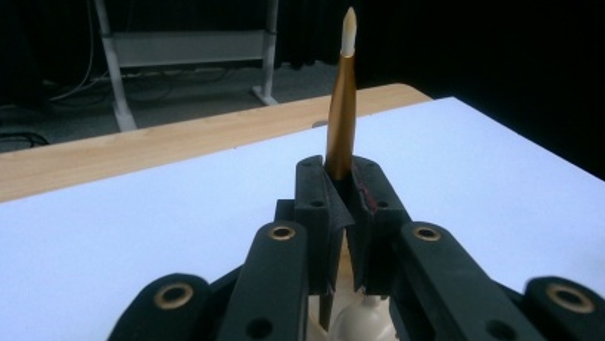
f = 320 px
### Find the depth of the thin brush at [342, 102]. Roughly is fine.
That's 10 cm.

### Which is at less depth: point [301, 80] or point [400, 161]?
Looks like point [400, 161].

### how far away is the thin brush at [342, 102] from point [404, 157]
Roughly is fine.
About 30 cm.

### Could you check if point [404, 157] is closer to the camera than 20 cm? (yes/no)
no

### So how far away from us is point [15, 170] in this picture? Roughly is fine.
Around 30 cm.

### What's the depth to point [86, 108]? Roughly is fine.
Somewhere near 157 cm.

